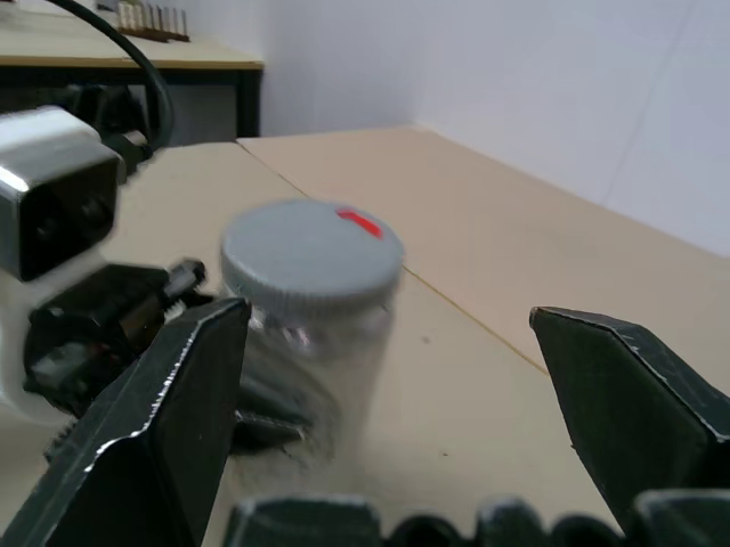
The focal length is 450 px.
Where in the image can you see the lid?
[310,252]

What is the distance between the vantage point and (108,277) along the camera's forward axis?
164 mm

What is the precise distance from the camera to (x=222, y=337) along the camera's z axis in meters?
0.082

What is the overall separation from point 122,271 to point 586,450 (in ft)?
0.520

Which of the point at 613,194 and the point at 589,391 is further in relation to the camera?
the point at 613,194

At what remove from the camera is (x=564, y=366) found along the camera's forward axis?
89mm

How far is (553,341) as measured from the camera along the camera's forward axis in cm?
9.3

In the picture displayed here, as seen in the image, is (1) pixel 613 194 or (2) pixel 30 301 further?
(1) pixel 613 194

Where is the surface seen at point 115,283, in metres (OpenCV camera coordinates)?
(-0.086, 0.003, 0.162)

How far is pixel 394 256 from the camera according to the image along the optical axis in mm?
137

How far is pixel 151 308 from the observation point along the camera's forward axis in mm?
163

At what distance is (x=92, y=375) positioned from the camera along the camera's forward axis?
15.3cm

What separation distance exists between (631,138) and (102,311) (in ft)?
2.176

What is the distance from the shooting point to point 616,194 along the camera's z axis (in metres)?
0.628

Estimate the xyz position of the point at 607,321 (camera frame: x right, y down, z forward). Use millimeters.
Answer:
(44, 8, 78)

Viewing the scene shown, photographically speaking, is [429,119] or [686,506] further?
[429,119]

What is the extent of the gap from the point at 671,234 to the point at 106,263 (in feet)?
2.175

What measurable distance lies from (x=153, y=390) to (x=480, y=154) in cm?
79.3
